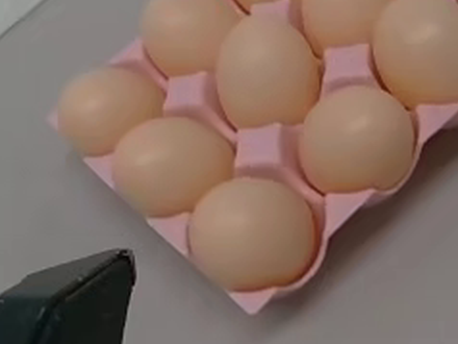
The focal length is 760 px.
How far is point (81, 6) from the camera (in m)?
0.384
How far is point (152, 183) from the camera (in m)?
0.263
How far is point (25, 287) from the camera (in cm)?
8.1
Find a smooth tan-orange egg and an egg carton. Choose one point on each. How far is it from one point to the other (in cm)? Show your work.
Smooth tan-orange egg: at (266, 73), depth ≈ 27.4 cm
Egg carton: at (266, 150), depth ≈ 26.7 cm
Difference in the image plane ≈ 2.9 cm
Depth difference = 27.4 - 26.7 = 0.7 cm
Straight-line distance = √(difference in the image plane² + depth difference²) = √(2.9² + 0.7²) = 3.0 cm
